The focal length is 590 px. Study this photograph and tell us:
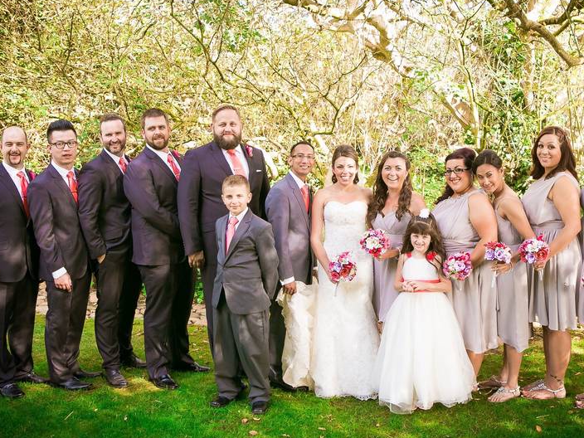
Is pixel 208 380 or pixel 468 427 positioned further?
pixel 208 380

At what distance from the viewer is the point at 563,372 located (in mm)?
5026

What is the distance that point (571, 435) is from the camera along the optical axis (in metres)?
4.35

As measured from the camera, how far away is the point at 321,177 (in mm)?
8658

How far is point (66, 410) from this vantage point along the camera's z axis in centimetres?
483

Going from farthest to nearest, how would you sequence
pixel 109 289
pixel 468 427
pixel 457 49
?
pixel 457 49 → pixel 109 289 → pixel 468 427

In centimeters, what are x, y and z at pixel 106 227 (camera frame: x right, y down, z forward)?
(-164, 8, 525)

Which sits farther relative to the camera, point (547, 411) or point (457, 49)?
point (457, 49)

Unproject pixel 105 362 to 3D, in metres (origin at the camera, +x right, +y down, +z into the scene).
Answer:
(-1.68, 1.29, 5.39)

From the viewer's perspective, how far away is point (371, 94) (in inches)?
345

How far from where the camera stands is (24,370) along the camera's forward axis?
535cm

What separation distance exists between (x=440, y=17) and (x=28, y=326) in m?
6.12

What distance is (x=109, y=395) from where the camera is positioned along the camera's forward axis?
515 centimetres

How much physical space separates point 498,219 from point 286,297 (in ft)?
6.35

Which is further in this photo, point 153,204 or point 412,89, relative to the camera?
point 412,89

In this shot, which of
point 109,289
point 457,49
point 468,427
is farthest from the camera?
point 457,49

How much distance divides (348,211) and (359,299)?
2.54 ft

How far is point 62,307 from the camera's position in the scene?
5105mm

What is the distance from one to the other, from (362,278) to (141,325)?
11.9 feet

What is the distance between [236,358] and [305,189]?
62.6 inches

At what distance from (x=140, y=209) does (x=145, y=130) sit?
2.32ft

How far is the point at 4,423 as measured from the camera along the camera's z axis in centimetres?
457

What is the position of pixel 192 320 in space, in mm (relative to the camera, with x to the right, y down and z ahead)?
(-1284, 1317, 7713)
